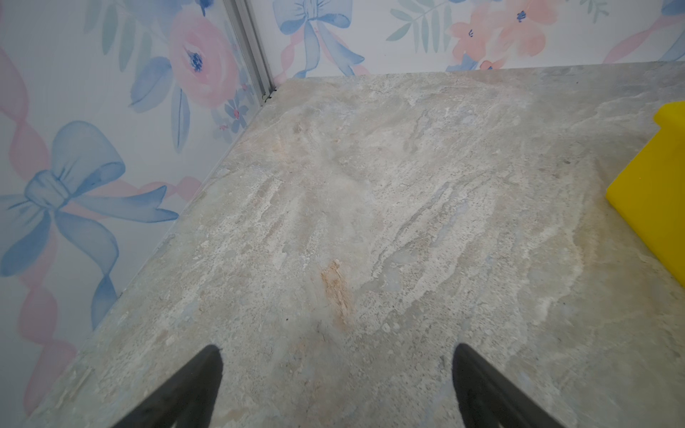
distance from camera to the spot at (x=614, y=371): 0.144 metres
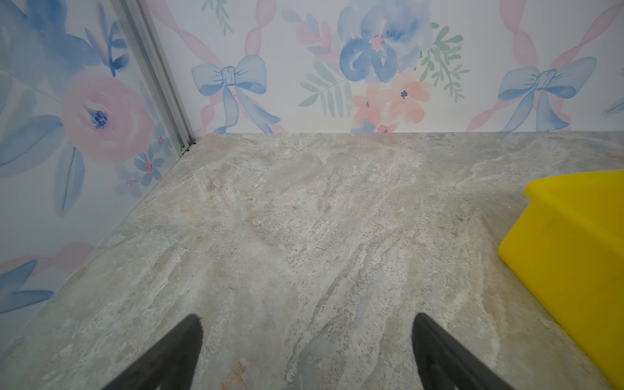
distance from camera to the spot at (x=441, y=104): 0.427 metres
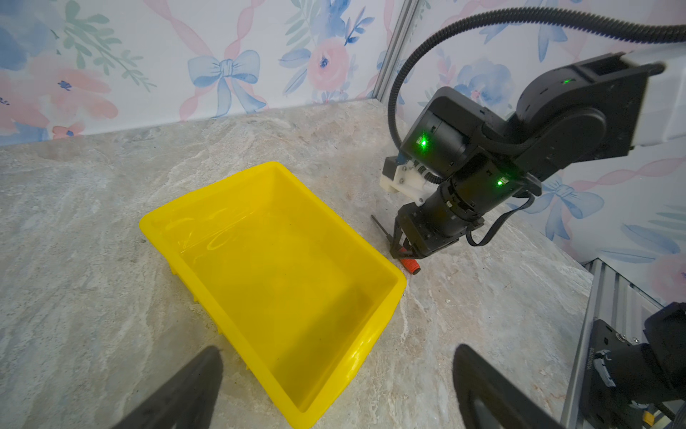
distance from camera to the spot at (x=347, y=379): 0.202 metres
